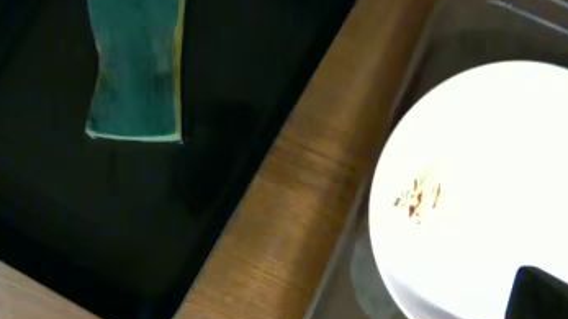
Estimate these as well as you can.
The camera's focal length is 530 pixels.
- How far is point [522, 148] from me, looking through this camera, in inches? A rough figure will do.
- approximately 14 in
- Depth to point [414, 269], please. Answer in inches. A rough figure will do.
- approximately 14 in
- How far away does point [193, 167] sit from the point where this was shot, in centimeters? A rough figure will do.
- approximately 34 cm
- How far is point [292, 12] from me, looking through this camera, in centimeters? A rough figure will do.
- approximately 34 cm
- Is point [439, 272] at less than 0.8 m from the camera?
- yes
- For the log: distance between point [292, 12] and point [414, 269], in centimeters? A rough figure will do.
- approximately 18 cm
